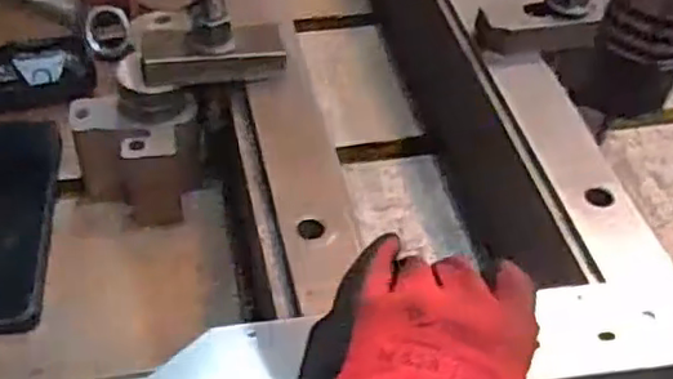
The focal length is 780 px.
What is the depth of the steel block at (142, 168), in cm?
48.2
